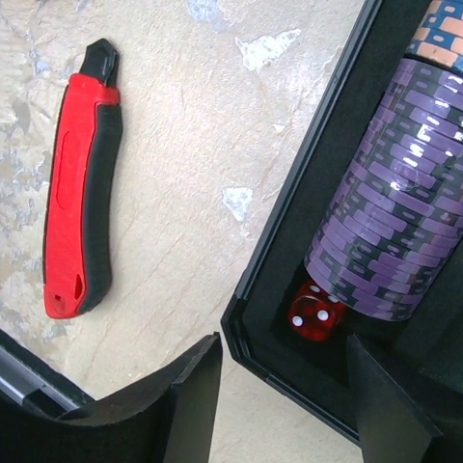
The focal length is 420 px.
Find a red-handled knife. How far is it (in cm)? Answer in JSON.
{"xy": [89, 129], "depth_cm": 21.4}
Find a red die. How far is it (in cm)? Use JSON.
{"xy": [315, 309], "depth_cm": 15.4}
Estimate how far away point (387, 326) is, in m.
0.144
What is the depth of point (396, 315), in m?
0.125
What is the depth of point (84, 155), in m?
0.218
